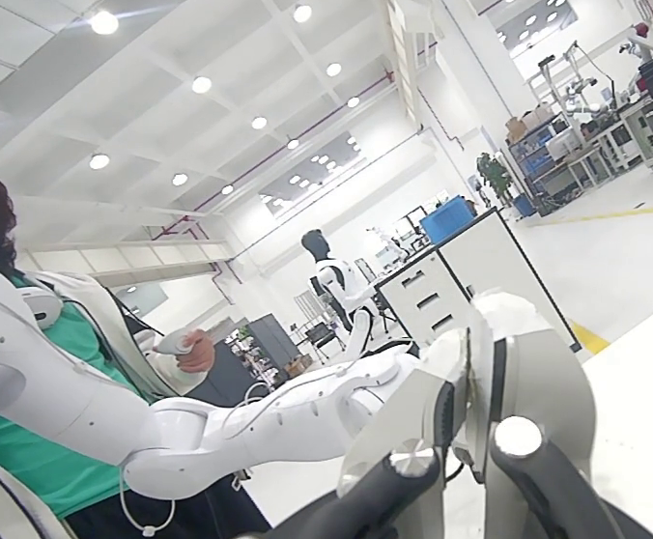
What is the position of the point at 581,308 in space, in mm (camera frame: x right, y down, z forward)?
(1690, 234, 2792)

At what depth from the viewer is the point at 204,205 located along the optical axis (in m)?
7.224

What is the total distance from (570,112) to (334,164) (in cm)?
345.8

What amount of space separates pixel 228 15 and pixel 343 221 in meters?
2.907

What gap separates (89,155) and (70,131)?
0.458 meters

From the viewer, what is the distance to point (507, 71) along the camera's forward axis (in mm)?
5401

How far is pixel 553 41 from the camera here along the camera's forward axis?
6.581m

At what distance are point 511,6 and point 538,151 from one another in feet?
7.486

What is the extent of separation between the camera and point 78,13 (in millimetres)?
3923

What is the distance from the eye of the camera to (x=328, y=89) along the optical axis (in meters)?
6.585

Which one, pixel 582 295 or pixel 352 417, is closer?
pixel 352 417

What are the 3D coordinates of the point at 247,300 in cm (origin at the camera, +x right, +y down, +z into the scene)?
(-108.1, 45.0, 705.7)

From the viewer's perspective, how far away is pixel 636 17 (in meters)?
6.236

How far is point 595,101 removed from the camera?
6.196 m

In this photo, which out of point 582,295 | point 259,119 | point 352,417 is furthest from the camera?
point 259,119

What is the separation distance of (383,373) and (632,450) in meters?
0.288

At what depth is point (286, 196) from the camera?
7222mm

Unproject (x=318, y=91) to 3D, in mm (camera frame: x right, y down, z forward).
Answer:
(-62, -2399, 6659)

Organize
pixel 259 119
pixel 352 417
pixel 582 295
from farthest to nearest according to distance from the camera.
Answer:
pixel 259 119 → pixel 582 295 → pixel 352 417

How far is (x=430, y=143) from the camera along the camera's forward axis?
6.718m

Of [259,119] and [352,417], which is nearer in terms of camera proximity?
[352,417]

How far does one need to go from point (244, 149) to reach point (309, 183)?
0.965 m
